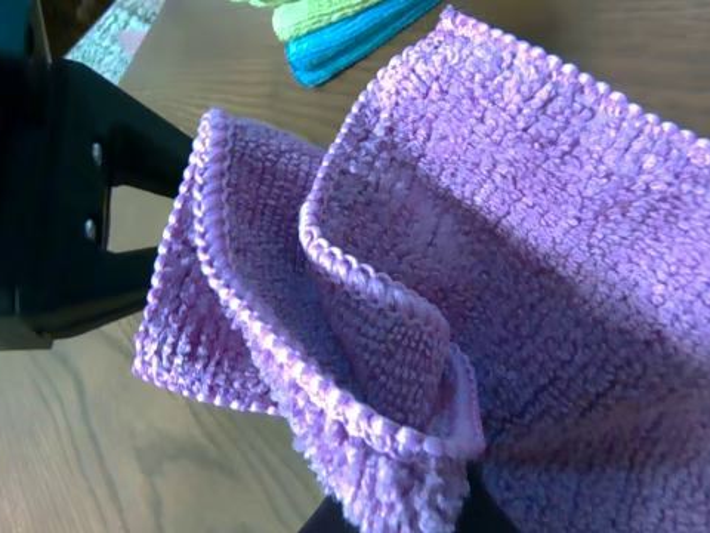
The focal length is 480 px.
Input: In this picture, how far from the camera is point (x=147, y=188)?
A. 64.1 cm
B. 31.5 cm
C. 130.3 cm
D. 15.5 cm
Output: D. 15.5 cm
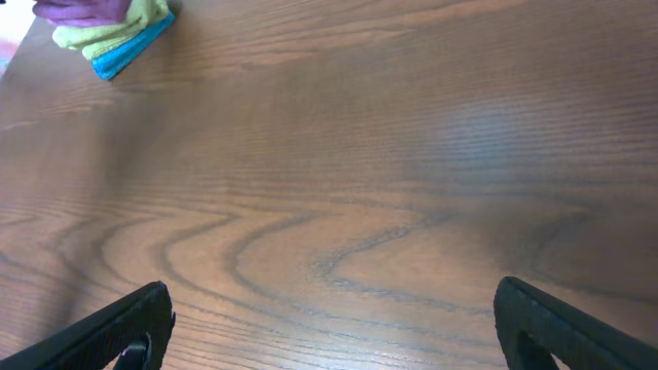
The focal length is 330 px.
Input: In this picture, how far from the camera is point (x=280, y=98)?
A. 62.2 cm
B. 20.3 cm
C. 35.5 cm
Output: C. 35.5 cm
